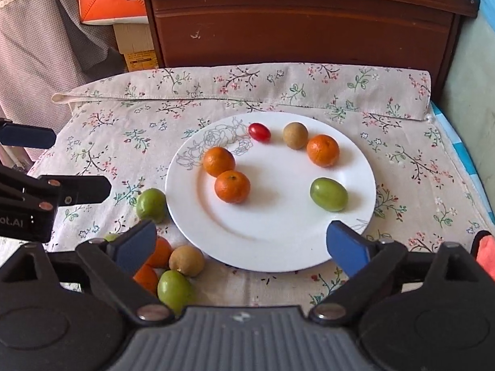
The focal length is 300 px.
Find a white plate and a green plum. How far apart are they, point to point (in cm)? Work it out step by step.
White plate: at (274, 245), depth ≈ 23.7 cm
Green plum: at (329, 194), depth ≈ 25.2 cm
Gap in the image plane ≈ 6.4 cm
Depth gap = 25.2 - 23.7 = 1.5 cm
Straight-line distance = √(gap in the image plane² + depth gap²) = √(6.4² + 1.5²) = 6.6 cm
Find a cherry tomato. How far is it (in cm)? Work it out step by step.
Position in the image: (260, 131)
Edges: (248, 126), (270, 138)
Size in pixels = √((270 - 248)² + (138 - 126)²) = 25 px
True size ≈ 2.8 cm
Depth = focal length × true size / size in pixels = 300 × 2.8 / 25 = 33.6 cm
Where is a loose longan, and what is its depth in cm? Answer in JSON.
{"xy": [187, 260], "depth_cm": 21.6}
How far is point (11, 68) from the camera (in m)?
0.480
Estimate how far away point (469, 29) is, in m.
0.300
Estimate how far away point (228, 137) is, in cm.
33.6
